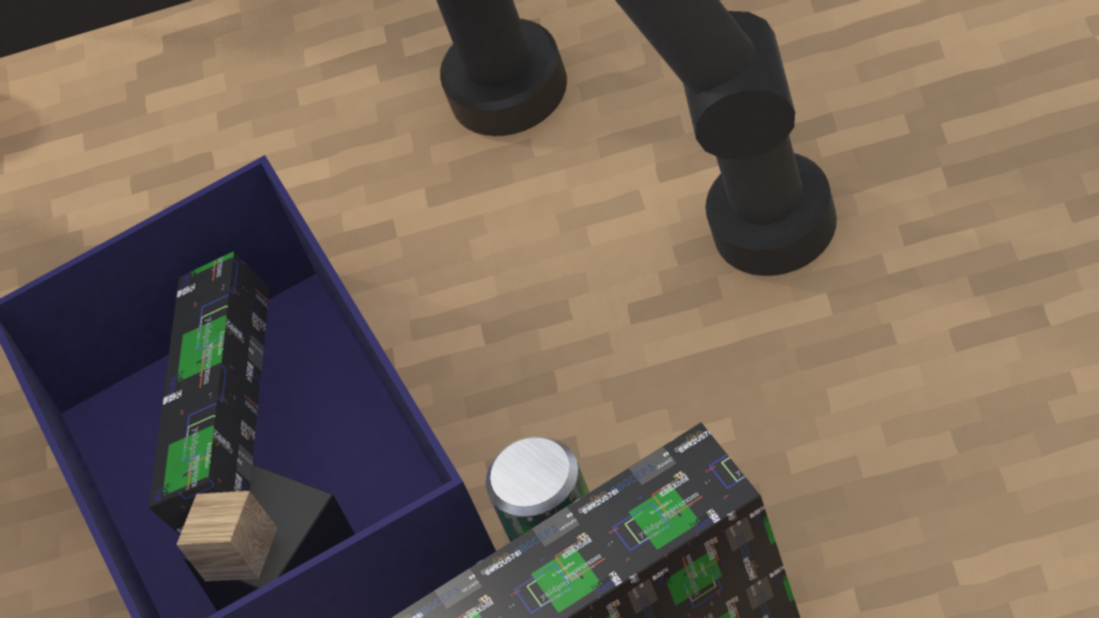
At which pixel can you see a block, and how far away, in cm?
[227, 536], 160.3 cm

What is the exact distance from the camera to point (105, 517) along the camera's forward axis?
5.679ft

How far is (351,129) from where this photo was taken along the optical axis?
1938 millimetres

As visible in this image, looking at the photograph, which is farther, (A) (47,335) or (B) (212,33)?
(B) (212,33)

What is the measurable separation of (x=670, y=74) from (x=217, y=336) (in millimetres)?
381

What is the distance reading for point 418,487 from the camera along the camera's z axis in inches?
68.51

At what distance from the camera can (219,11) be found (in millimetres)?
2038

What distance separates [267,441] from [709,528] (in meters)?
0.396

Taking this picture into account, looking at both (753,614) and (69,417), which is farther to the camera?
(69,417)

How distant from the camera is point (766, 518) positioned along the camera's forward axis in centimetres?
151.8

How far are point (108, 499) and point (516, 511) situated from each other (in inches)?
13.93

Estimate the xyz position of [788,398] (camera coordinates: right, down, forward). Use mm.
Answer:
(146, 55, 1719)

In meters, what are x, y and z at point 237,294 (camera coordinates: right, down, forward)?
(-0.194, -0.009, 1.746)

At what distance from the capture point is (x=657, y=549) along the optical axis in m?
1.495

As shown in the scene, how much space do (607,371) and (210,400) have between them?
25.4 centimetres

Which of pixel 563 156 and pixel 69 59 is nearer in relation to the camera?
pixel 563 156

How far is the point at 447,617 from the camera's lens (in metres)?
1.501

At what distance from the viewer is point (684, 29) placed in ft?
5.290
